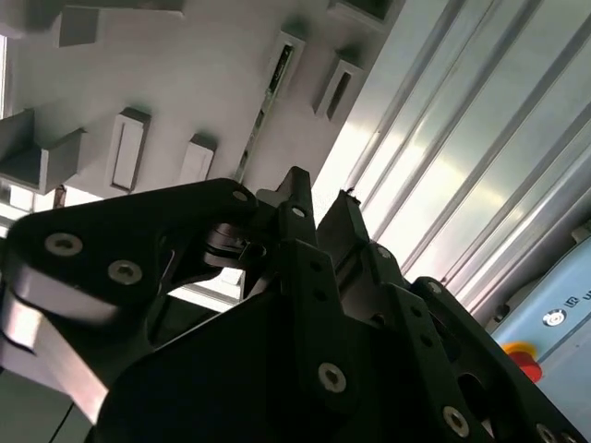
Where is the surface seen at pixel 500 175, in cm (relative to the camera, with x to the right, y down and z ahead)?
(15.1, -3.2, 26.6)

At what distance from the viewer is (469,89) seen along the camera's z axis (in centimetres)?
23.6

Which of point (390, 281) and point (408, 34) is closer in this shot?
point (390, 281)

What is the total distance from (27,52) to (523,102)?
31.8cm

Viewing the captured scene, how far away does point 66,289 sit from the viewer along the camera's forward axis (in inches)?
2.43

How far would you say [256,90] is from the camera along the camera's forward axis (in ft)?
0.76

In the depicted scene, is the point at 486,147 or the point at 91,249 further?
the point at 486,147

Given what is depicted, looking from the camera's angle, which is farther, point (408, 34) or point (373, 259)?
point (408, 34)

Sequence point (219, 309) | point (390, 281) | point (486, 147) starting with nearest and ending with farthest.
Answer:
1. point (390, 281)
2. point (486, 147)
3. point (219, 309)

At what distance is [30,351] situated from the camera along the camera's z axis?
0.07 meters

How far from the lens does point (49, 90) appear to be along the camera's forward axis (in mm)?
234

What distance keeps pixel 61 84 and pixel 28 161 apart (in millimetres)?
56

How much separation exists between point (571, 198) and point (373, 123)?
0.17m

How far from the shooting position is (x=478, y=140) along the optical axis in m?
0.25

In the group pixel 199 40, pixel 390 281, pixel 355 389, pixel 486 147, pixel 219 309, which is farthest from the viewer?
pixel 219 309

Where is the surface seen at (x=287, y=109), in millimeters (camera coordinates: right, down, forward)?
(-4, -72, 237)

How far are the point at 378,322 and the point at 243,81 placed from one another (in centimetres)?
18.4

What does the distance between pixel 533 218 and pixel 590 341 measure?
0.390 ft

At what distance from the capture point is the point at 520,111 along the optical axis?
0.797 ft

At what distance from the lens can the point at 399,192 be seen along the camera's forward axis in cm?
27.5

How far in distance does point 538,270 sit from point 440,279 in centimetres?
8.3

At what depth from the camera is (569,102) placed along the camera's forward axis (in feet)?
0.79

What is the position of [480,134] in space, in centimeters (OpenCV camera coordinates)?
(12.9, -5.9, 25.1)
